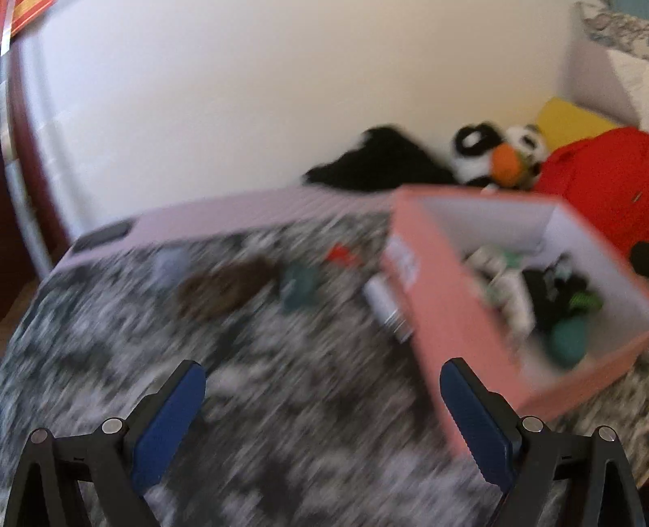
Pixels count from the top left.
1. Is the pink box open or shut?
open
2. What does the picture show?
A robot gripper with blue pads faces a fuzzy grey blanket holding a pink box of items and several small objects, with plush toys and cushions behind by a pale wall.
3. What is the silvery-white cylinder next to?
the pink box
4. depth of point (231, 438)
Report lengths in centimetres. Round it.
23 centimetres.
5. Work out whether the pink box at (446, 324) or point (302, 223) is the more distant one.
Point (302, 223).
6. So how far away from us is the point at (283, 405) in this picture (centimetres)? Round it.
26 centimetres.
